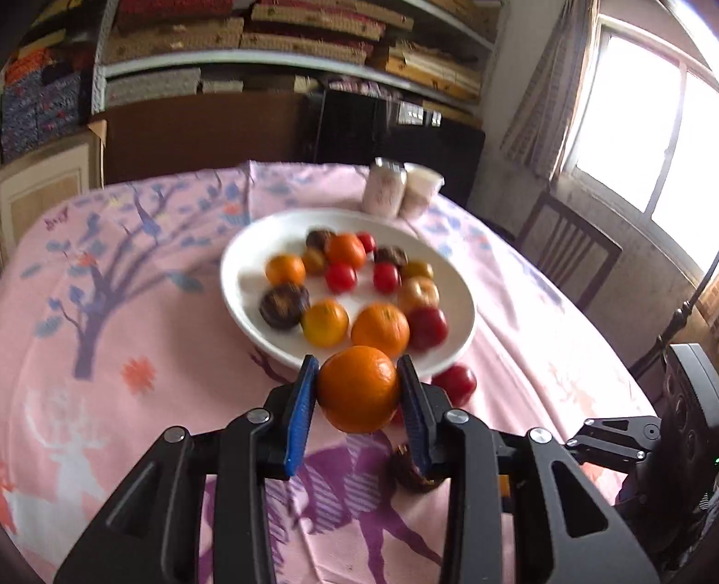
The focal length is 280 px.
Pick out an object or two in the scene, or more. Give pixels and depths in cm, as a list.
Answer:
- pink tablecloth [130,313]: 20.0 cm
- white plate [251,285]: 25.0 cm

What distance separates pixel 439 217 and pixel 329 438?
44.4 centimetres

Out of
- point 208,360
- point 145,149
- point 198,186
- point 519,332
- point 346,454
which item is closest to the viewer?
point 346,454

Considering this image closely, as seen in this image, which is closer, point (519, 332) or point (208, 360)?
point (208, 360)

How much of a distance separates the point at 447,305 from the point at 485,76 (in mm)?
1722

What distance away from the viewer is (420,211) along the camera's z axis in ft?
1.540

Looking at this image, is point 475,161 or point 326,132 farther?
point 475,161

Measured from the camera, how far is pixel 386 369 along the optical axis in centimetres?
11.0

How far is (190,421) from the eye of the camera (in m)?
0.155

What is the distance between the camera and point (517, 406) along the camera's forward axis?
22.5cm

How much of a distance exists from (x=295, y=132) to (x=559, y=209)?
101.9 cm

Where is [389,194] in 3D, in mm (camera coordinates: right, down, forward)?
(47, -154, 423)

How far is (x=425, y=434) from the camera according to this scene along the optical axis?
7.0 cm

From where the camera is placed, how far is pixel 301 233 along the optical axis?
335 mm

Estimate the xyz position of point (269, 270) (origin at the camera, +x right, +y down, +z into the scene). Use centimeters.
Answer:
(-8.3, -2.0, 25.0)

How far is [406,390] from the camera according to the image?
9.7 centimetres

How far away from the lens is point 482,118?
4.424 feet

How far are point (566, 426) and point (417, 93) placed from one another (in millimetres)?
1498
